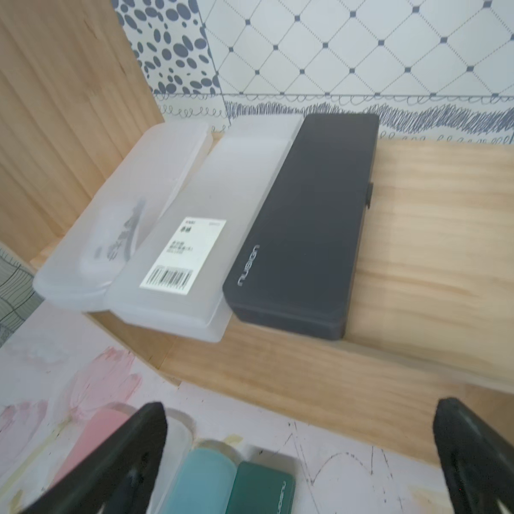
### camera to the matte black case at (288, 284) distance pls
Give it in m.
0.153 m

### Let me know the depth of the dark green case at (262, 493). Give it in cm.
32.6 cm

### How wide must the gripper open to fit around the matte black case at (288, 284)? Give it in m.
0.067 m

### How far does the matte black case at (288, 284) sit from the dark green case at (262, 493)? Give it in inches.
11.7 in

